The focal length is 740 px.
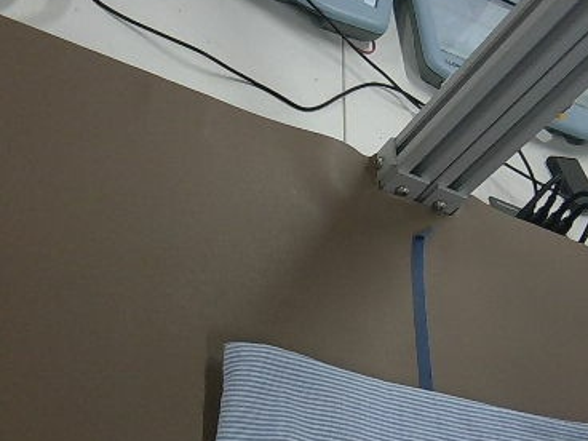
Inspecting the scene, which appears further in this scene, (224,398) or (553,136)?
(553,136)

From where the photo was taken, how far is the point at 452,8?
886mm

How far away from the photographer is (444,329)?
476mm

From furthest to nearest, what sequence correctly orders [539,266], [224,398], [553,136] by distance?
[553,136]
[539,266]
[224,398]

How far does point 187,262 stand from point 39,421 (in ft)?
0.387

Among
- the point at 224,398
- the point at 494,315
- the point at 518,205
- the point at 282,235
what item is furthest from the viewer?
the point at 518,205

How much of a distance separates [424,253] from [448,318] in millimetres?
50

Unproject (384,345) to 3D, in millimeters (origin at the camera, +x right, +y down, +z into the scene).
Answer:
(54, 76, 445)

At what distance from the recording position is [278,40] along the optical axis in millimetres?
739

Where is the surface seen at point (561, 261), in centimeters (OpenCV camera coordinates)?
(21.1, 3.2, 57.9)

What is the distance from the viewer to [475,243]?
0.539m

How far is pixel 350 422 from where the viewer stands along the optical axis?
1.310 ft

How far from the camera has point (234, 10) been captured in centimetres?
73.1

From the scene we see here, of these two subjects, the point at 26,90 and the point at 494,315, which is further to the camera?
the point at 494,315

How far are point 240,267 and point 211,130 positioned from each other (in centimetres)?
10.0

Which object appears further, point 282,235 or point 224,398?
point 282,235

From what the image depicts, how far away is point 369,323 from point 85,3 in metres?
0.382

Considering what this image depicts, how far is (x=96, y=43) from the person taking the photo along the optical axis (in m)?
0.620

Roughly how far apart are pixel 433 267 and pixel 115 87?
0.237 m

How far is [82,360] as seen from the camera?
35.2 cm

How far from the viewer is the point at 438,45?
0.816 m

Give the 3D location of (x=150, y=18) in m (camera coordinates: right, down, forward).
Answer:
(-0.126, -0.179, 0.668)

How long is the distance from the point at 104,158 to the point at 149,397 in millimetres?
142
